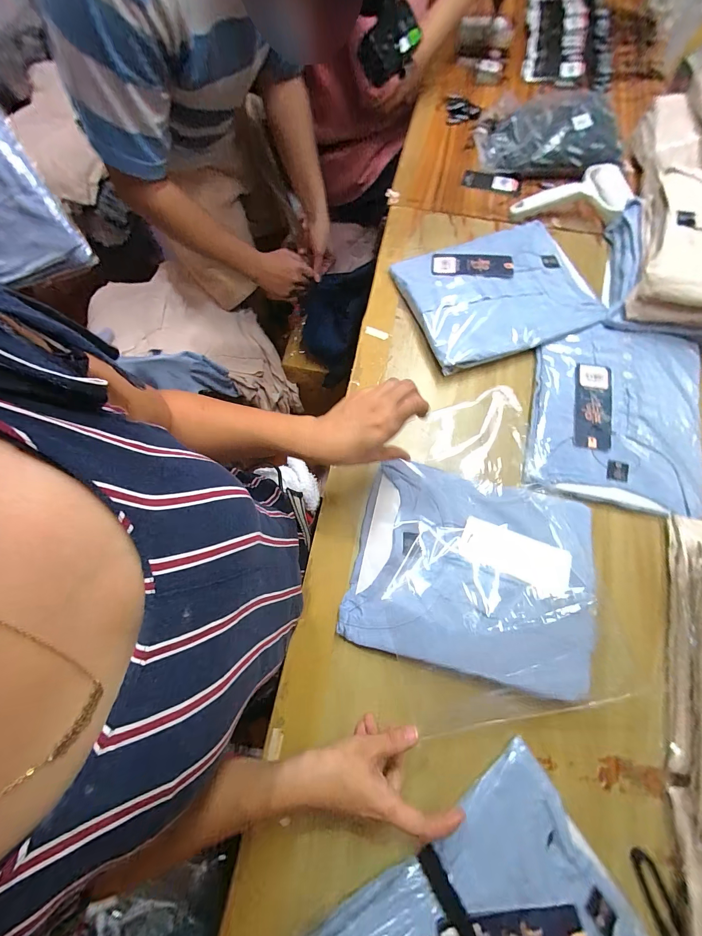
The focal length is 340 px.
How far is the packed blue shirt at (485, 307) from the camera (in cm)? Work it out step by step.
Edges: (417, 324), (579, 274)
Physical size ≈ 25.5 cm
Size in the image = sqrt((579 - 417)^2 + (324 - 274)^2) = 170 px
Depth = focal length * physical size / size in the image = 340 * 25.5 / 170 = 51.0 cm
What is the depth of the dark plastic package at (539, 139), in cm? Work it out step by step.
Edges: (477, 154), (616, 123)
Physical size ≈ 26.1 cm
Size in the image = sqrt((616 - 477)^2 + (154 - 123)^2) = 142 px
Depth = focal length * physical size / size in the image = 340 * 26.1 / 142 = 62.5 cm
